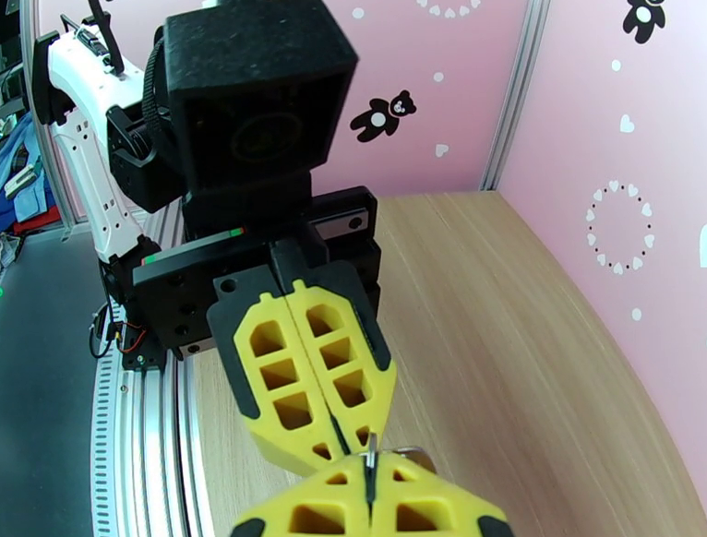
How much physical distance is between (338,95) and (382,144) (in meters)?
0.772

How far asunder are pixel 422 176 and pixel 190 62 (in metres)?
0.879

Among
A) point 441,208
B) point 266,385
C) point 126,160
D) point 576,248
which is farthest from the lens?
point 441,208

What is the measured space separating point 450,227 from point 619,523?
640mm

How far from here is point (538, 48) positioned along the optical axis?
0.690 m

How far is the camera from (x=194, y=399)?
459mm

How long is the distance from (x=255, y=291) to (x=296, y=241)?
24 millimetres

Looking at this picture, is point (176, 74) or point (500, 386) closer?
point (176, 74)

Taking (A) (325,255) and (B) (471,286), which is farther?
(B) (471,286)

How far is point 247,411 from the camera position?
0.348ft

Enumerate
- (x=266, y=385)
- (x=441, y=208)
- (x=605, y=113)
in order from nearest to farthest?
1. (x=266, y=385)
2. (x=605, y=113)
3. (x=441, y=208)

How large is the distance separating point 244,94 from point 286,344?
2.91 inches

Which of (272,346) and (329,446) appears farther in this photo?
(272,346)

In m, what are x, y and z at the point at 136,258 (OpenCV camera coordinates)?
(-0.277, -0.014, 0.436)

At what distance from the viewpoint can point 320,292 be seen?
0.417ft

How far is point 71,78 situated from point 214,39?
12.21 inches

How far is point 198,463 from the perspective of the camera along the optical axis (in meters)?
0.394

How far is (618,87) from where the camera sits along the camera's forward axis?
509mm

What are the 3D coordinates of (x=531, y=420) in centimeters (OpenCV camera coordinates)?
(24.7, 21.1, 46.9)

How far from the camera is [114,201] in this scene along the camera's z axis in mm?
396

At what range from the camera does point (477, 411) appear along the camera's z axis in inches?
18.81

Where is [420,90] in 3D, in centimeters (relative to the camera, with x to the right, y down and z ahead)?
(14.0, -38.1, 76.0)

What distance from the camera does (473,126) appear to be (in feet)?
2.772
